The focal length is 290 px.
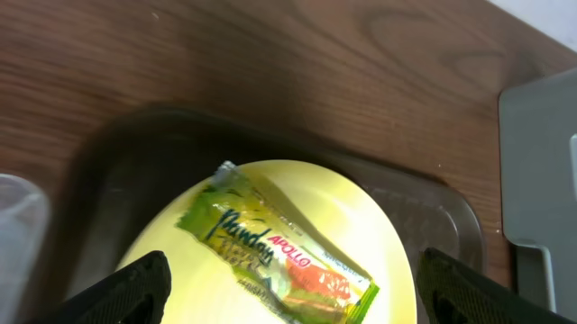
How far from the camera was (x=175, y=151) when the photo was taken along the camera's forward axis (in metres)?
0.170

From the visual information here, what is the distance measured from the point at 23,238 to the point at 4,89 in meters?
0.075

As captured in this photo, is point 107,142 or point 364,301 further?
point 364,301

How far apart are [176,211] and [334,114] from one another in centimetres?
13.3

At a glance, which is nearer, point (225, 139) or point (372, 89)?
point (225, 139)

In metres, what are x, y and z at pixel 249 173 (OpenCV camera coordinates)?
(-0.023, 0.006, 0.161)

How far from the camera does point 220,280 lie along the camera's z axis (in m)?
0.166

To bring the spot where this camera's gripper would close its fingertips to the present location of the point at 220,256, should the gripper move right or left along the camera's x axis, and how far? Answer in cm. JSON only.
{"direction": "left", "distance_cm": 3.6}

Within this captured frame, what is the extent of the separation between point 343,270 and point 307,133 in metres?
0.095

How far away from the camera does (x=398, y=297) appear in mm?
198

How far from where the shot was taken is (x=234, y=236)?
158 millimetres

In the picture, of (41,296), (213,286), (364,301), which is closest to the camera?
(41,296)

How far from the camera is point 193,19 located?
0.189 m

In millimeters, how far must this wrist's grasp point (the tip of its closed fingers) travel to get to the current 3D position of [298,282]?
93

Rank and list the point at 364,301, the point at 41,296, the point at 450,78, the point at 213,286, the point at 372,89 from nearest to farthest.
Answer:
the point at 41,296, the point at 213,286, the point at 364,301, the point at 372,89, the point at 450,78

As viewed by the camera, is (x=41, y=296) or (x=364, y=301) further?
(x=364, y=301)

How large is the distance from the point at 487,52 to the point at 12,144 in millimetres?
414

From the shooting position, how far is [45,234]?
5.21 inches

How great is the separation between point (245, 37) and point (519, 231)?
29.9 centimetres

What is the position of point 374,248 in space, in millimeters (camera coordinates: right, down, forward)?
(58, 60, 202)

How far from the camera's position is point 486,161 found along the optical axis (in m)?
0.291

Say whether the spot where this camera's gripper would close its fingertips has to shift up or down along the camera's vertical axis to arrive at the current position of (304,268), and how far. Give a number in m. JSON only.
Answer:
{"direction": "down", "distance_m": 0.032}

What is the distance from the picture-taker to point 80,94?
0.155m

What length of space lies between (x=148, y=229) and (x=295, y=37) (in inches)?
6.54

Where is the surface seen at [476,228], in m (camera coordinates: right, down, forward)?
(0.164, 0.058, 0.256)

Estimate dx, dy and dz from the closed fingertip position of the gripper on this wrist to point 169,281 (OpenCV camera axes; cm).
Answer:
(-4.0, 0.7, 0.3)

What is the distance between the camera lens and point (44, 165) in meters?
0.143
